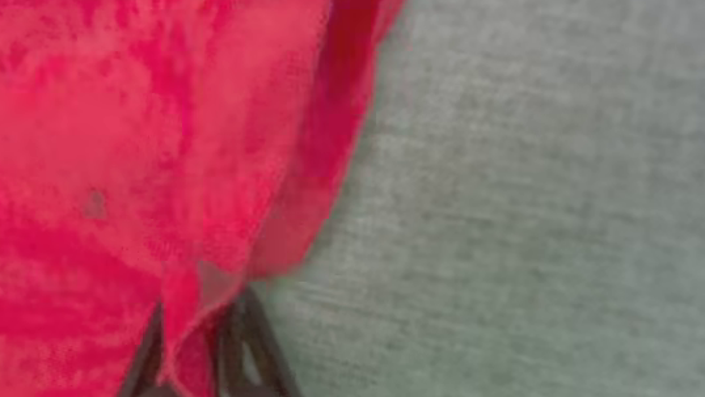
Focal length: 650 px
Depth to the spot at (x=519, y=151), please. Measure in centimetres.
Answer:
Approximately 10.4 cm
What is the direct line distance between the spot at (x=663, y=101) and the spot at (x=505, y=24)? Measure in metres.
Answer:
Approximately 0.025 m
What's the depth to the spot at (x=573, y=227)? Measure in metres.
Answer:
Approximately 0.104 m
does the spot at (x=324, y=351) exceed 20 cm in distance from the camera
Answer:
No
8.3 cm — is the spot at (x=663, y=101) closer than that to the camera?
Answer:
No
